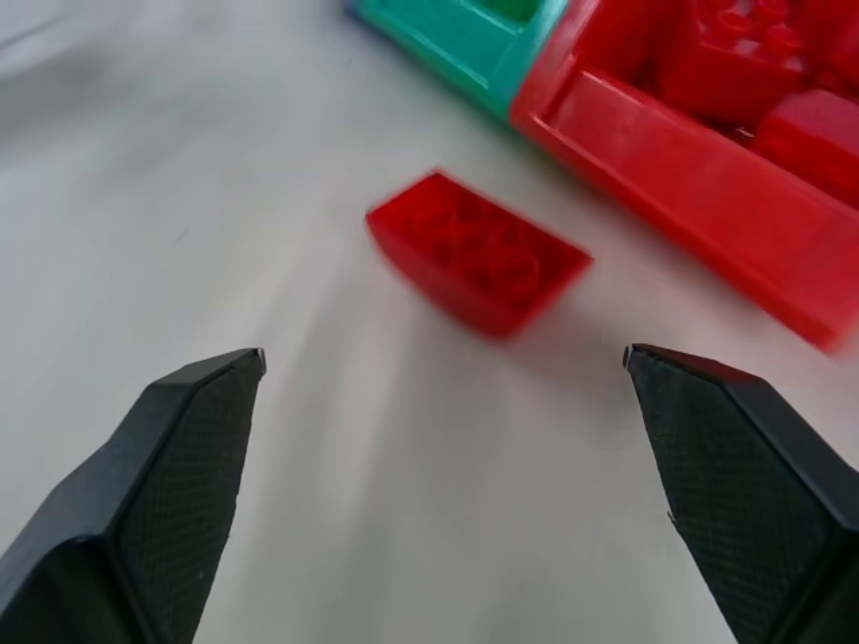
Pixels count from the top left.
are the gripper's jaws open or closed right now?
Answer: the jaws are open, with a clear gap between them.
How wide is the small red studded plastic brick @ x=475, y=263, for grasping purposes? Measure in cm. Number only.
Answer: 3.5
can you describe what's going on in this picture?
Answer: a gripper with two dark, ridged fingers is pointed at a pale surface where a small red studded plastic brick is lying. at the top right there's a red bin with more red bricks in it, next to a green one. the picture is a bit blurry.
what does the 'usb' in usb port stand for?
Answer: universal serial bus
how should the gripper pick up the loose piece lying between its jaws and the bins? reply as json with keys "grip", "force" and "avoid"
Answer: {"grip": "close the jaws on two opposite sides of the piece", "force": "light but firm, it's hard plastic", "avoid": "bumping the bins next to it"}
